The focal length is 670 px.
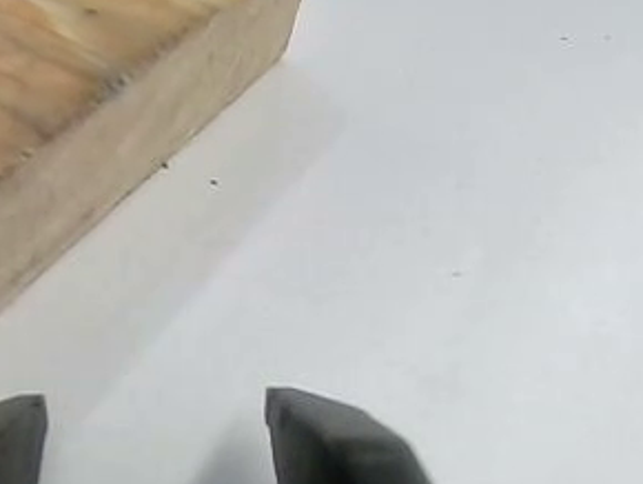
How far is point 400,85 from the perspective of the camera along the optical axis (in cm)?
19.4

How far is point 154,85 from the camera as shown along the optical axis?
0.438 feet

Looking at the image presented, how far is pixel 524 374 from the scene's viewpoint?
0.140 m

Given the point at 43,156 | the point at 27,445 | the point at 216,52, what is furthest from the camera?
the point at 216,52

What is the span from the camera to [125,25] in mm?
135

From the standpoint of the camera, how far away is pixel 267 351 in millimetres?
126

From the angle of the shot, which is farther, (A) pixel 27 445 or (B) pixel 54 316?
(B) pixel 54 316

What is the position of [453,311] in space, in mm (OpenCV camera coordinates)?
(26, 15, 146)

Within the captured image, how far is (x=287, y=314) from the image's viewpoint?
0.134m

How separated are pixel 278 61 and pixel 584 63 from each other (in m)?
0.092

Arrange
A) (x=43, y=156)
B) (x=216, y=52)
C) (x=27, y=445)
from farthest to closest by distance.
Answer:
1. (x=216, y=52)
2. (x=43, y=156)
3. (x=27, y=445)

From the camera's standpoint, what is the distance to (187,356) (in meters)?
0.120

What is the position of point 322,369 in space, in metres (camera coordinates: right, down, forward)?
(0.000, 0.024, 0.127)

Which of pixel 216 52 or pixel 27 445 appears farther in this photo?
pixel 216 52

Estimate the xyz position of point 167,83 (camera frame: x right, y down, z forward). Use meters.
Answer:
(-0.031, -0.032, 0.138)

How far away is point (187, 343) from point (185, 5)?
7.2cm

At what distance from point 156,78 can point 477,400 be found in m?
0.087

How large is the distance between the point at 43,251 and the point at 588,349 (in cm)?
11.0

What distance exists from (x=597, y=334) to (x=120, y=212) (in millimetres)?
102

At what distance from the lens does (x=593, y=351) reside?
148mm

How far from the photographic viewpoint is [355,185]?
0.540ft
